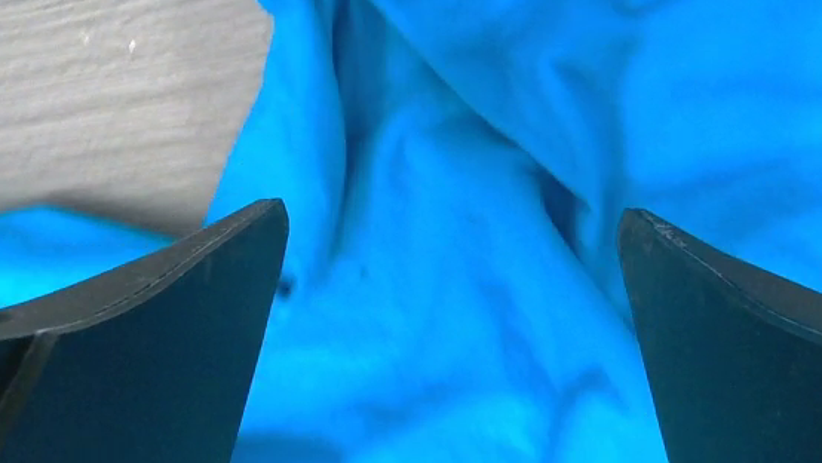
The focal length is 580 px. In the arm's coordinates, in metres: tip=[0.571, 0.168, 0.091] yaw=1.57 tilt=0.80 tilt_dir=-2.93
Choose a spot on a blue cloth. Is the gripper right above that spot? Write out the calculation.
Blue cloth: at (557, 11)
Going straight down, the gripper lands at: (483, 189)
Gap right in the image ≈ 0.024 m
Gap up in the image ≈ 0.059 m
Image right, in the arm's axes = (cos(yaw), sin(yaw)) = (cos(1.57), sin(1.57)) = (0.001, 1.000)
Image up, in the arm's axes = (-sin(yaw), cos(yaw)) = (-1.000, 0.001)
Move = gap right * image right + gap up * image up = 0.024 * (0.001, 1.000) + 0.059 * (-1.000, 0.001) = (-0.059, 0.024) m
New position = tip + move = (0.571, 0.168) + (-0.059, 0.024) = (0.512, 0.192) m
Distance to move = sqrt((-0.059)^2 + 0.024^2) = 0.064 m
Lined up (within 0.02 m)? 0.064 >= 0.02, so no
